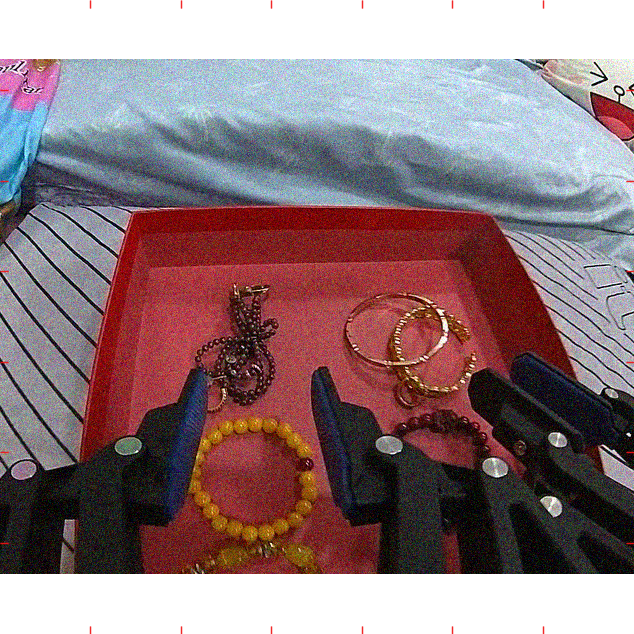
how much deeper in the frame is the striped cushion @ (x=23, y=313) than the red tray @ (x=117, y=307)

Around 26mm.

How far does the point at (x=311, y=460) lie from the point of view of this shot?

Around 166mm.

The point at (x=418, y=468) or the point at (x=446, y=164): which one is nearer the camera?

The point at (x=418, y=468).

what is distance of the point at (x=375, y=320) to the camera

Around 223mm.

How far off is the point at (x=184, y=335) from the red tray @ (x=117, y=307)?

Around 48mm.

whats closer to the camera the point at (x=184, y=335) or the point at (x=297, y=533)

The point at (x=297, y=533).

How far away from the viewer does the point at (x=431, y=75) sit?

Around 447mm.

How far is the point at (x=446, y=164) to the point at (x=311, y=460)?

Around 305mm.

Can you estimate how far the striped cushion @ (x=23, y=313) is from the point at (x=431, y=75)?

Around 591mm.

